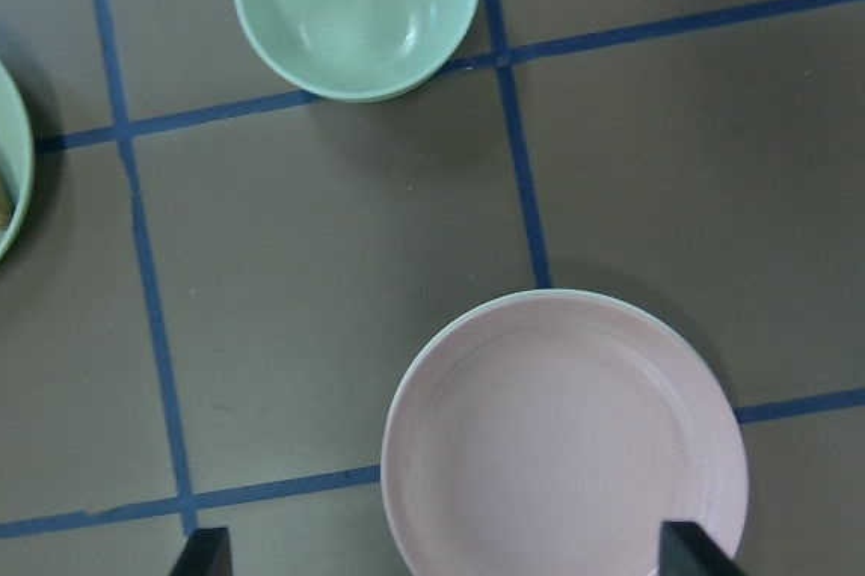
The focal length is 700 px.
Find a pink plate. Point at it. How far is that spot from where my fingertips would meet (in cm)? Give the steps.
Where the fingertips would meet: pixel (440, 539), depth: about 16.0 cm
Pink plate: pixel (557, 425), depth: about 42.2 cm
Forward = object depth - fingertip depth = 42.2 - 16.0 = 26.2 cm
Right of the fingertips: about 9.0 cm
Down from the fingertips: about 2.7 cm
Straight-line distance = sqrt(forward^2 + right^2 + down^2) = sqrt(26.2^2 + 9.0^2 + 2.7^2) = 27.8 cm
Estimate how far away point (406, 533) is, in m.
0.41
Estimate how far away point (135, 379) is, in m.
0.45
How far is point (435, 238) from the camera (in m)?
0.44
